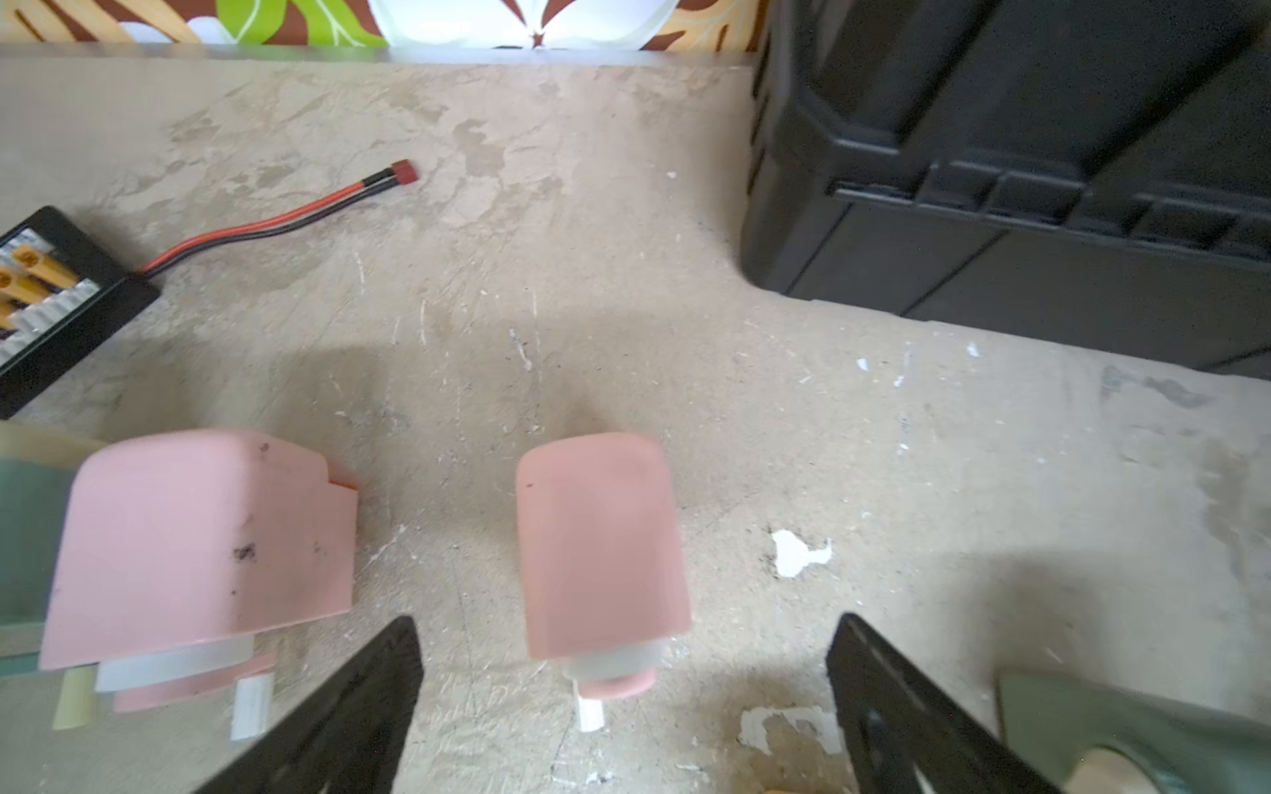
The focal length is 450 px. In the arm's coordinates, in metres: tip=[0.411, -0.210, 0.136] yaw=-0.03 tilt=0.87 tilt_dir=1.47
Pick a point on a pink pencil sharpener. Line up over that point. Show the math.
Pink pencil sharpener: pixel (598, 552)
Where the gripper would land: (620, 625)
Error right in the image ≈ -0.008 m
Error up in the image ≈ 0.020 m
Image right, in the arm's axes = (cos(yaw), sin(yaw)) = (cos(-0.03), sin(-0.03)) = (1.000, -0.030)
Image up, in the arm's axes = (-sin(yaw), cos(yaw)) = (0.030, 1.000)
Move = error right · image right + error up · image up = -0.008 · (1.000, -0.030) + 0.020 · (0.030, 1.000) = (-0.007, 0.020) m
Goal = tip + move = (0.411, -0.210) + (-0.007, 0.020) = (0.404, -0.190) m
Distance to move = √((-0.007)² + 0.020²) = 0.021 m
Already lined up (within 0.02 m)? 0.021 ≥ 0.02, so no
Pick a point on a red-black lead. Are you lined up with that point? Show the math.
Red-black lead: pixel (249, 232)
Where the gripper would land: (620, 625)
Error right in the image ≈ -0.206 m
Error up in the image ≈ 0.183 m
Image right, in the arm's axes = (cos(yaw), sin(yaw)) = (cos(-0.03), sin(-0.03)) = (1.000, -0.030)
Image up, in the arm's axes = (-sin(yaw), cos(yaw)) = (0.030, 1.000)
Move = error right · image right + error up · image up = -0.206 · (1.000, -0.030) + 0.183 · (0.030, 1.000) = (-0.201, 0.189) m
Goal = tip + move = (0.411, -0.210) + (-0.201, 0.189) = (0.210, -0.021) m
Distance to move = √((-0.201)² + 0.189²) = 0.276 m
Lined up (within 0.02 m)? 0.276 ≥ 0.02, so no
